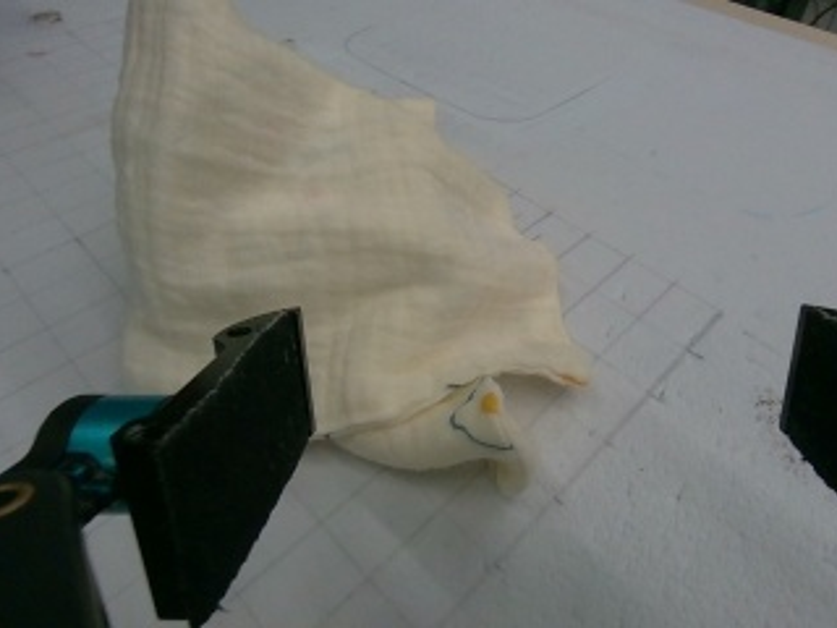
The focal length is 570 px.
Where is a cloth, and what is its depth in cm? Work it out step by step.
Position in the image: (304, 202)
Edges: (117, 176), (559, 307)
Apparent size = √((559 − 117)² + (307 − 176)²) = 461 px
Real size ≈ 12.9 cm
Distance from the camera = focal length × real size ÷ apparent size = 570 × 12.9 ÷ 461 = 16.0 cm
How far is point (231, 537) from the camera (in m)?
0.072
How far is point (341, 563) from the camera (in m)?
0.137
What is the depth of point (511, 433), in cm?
13.7
